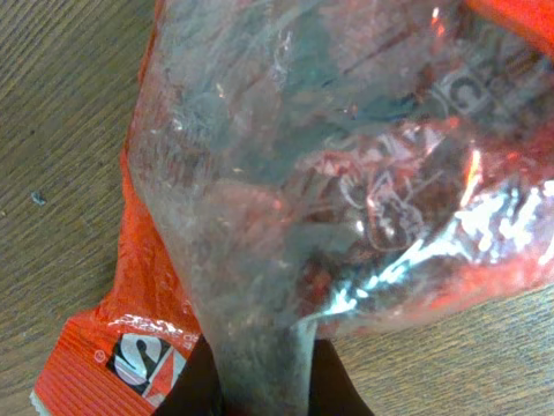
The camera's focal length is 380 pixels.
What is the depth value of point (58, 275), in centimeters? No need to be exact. It's about 13cm away.
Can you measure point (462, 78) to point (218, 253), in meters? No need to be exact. Roughly 0.06m.
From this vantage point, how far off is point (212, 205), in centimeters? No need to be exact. Close to 8cm.
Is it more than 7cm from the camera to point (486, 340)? yes
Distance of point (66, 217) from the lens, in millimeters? About 126mm from the camera.
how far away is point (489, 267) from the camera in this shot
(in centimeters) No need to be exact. It's 8cm away.
